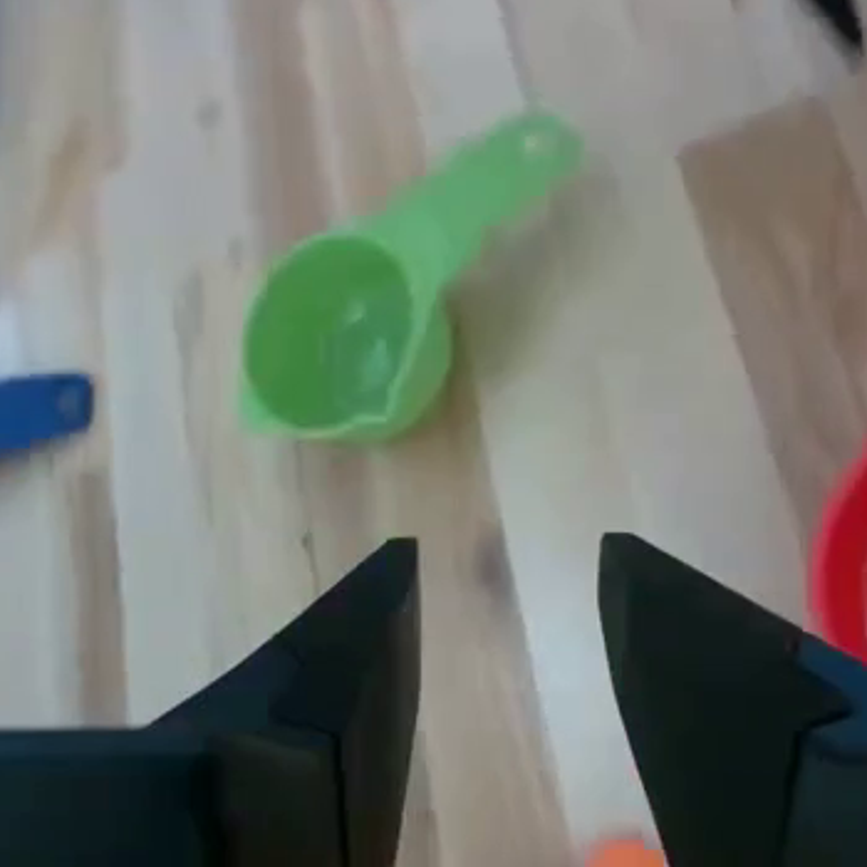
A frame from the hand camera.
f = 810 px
is the green measuring cup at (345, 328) left of the jaws

Yes.

Is the green handle higher or lower than the gripper's aim point in the wrist camera, and by what distance?

Up 4.8 cm.

Is the gripper to the left of the green handle in the image?

Yes.

Going 27 cm along the direction the fingers point: short of the green measuring cup still?

No.

Would moving the gripper 10 cm in its pointing direction leave it still before the green handle?

Yes.

